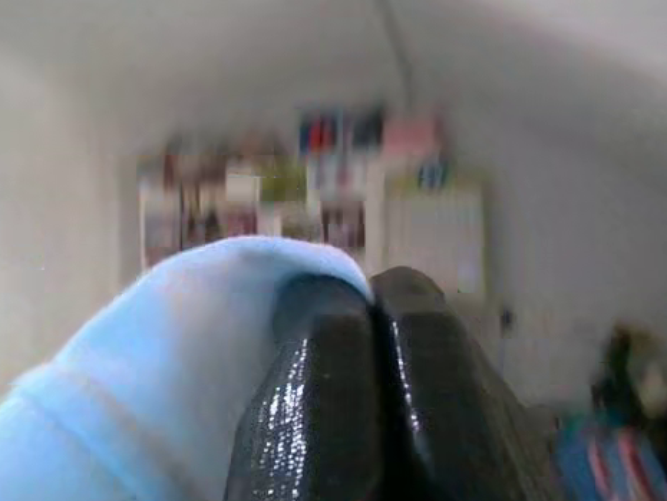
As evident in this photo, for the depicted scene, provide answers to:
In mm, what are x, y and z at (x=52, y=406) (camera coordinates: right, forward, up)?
(-38, 77, -21)

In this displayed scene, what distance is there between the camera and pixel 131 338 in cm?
8.8

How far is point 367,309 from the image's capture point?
0.268 feet

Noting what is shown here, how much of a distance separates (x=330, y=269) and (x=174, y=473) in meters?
0.04

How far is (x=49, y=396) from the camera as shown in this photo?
0.08m

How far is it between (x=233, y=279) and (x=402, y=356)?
35mm

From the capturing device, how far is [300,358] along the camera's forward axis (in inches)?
2.64

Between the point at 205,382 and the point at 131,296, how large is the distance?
20 mm

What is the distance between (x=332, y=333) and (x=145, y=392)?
0.101ft

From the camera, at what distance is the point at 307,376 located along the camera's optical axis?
0.06 metres

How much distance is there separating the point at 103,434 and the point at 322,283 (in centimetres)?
3.7

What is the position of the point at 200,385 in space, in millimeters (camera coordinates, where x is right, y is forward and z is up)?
(-20, 85, -20)

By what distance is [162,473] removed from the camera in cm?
7.5

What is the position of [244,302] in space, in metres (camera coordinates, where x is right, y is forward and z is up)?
(-0.014, 0.092, -0.008)

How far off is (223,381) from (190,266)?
1.9 cm

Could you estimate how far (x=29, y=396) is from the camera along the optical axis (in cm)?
7.9

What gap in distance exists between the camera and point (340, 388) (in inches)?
2.48

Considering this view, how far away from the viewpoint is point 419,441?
0.06 meters
